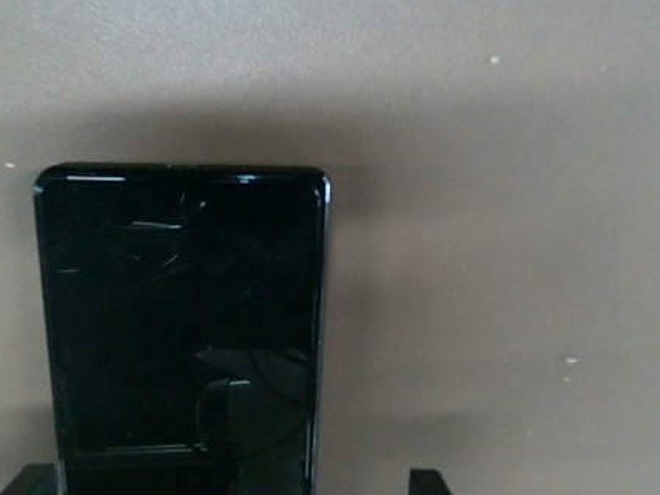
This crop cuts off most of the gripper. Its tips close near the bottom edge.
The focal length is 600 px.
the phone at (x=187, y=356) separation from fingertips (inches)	1.6
